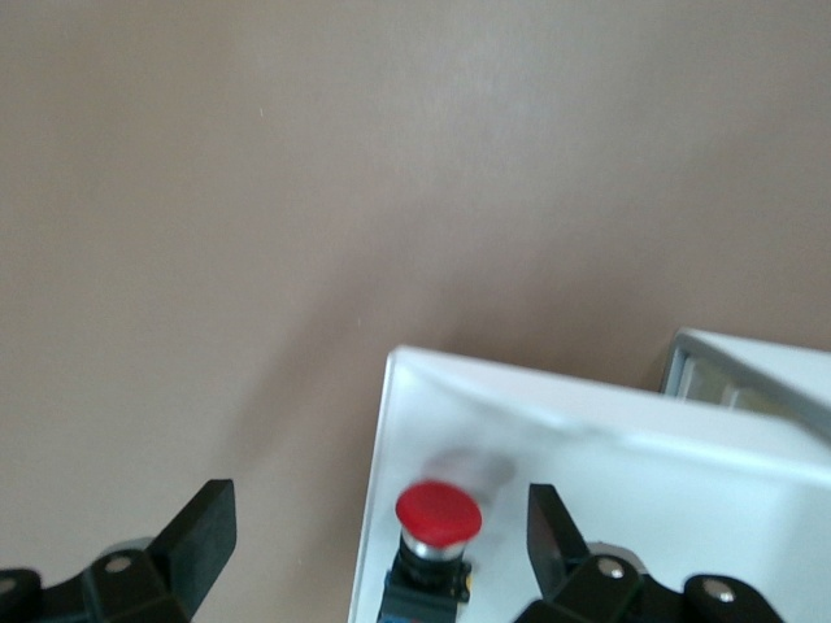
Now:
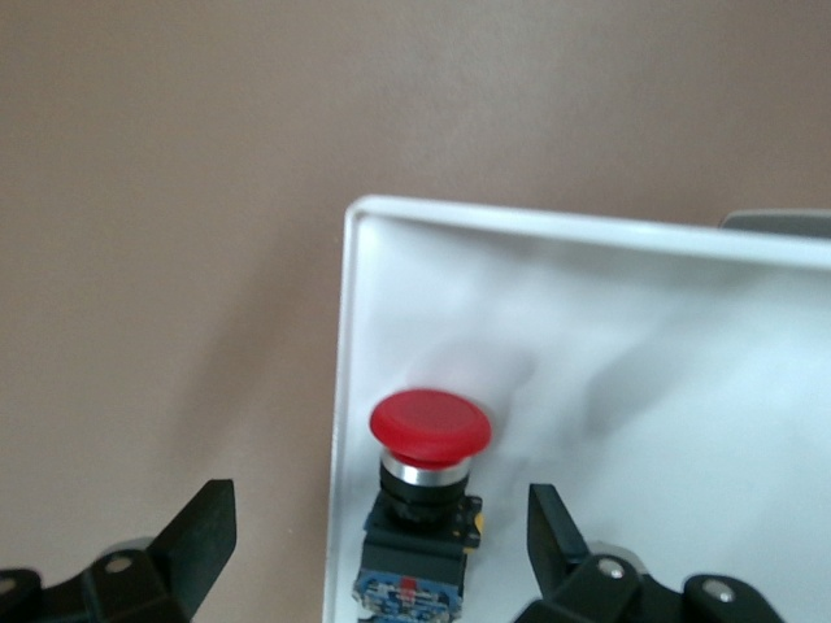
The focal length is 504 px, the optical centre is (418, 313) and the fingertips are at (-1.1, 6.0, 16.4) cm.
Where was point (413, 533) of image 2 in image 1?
[421, 590]
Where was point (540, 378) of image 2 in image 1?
[519, 480]
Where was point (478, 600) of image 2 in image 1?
out of view
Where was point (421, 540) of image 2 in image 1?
[426, 595]
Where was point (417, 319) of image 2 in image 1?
[434, 434]
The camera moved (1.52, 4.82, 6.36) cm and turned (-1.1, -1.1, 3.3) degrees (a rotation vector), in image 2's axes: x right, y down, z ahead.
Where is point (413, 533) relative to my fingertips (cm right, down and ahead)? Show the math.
Match in image 1: (421, 590)
Lens distortion: small
With the camera's turn undone = (421, 590) rotated by (1.1, 1.1, -3.3) degrees = (446, 577)
Parallax in y = 577 - 533 = 44 px
Pixels from centre = 577 - 313 = 264 px
Depth = (focal length * move down - pixels from centre * move ahead) / parallax = (504 * 4.82 - 264 * 6.36) / 44 = (2429.28 - 1679.04) / 44 = 750.24 / 44 = 17.1 cm
Right of the camera = (x - centre x) * depth / focal length = (413 - 418) * 17.1 / 504 = -0.2 cm
Down from the camera = (y - centre y) * depth / focal length = (533 - 313) * 17.1 / 504 = 7.5 cm
Offset = (right, down, depth) - fingertips = (-0.2, 7.5, 17.1) - (-1.1, 6.0, 16.4) = (0.9, 1.5, 0.7) cm
Between the fingers? maybe
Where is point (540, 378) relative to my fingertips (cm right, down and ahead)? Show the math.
Match in image 1: (519, 480)
Lens distortion: small
With the camera's turn undone = (519, 480) rotated by (1.1, 1.1, -3.3) degrees = (538, 464)
Parallax in y = 464 - 378 = 86 px
Pixels from centre = 464 - 313 = 151 px
Depth = (focal length * move down - pixels from centre * move ahead) / parallax = (504 * 4.82 - 151 * 6.36) / 86 = (2429.28 - 960.36) / 86 = 1468.92 / 86 = 17.1 cm
Right of the camera = (x - centre x) * depth / focal length = (540 - 418) * 17.1 / 504 = 4.1 cm
Down from the camera = (y - centre y) * depth / focal length = (378 - 313) * 17.1 / 504 = 2.2 cm
Offset = (right, down, depth) - fingertips = (4.1, 2.2, 17.1) - (-1.1, 6.0, 16.4) = (5.2, -3.8, 0.7) cm
Between the fingers? no
